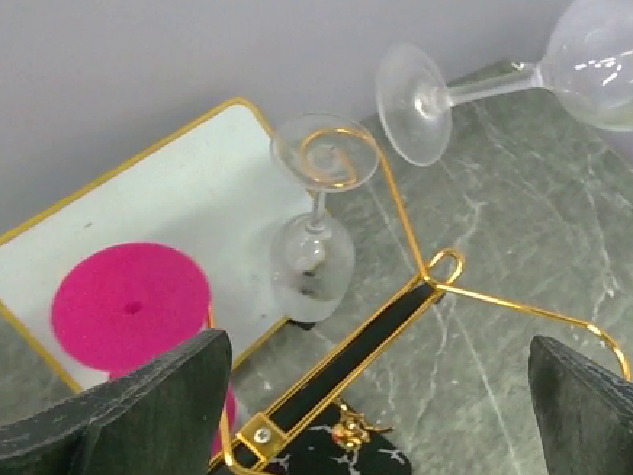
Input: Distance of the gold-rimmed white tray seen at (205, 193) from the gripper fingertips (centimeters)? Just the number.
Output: 44.6
